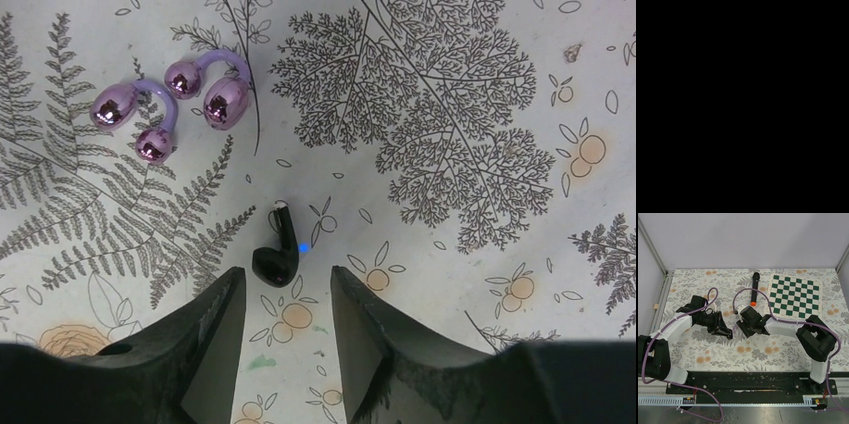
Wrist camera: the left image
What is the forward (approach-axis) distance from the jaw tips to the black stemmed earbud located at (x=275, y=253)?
0.010 m
